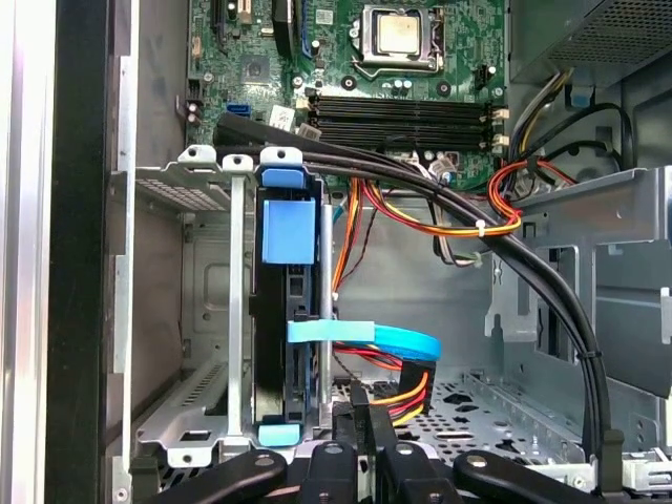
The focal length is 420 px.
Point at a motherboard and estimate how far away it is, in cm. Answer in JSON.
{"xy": [374, 76], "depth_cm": 31.6}
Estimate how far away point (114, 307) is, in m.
0.15
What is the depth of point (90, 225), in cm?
14.8
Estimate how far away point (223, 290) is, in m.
0.32
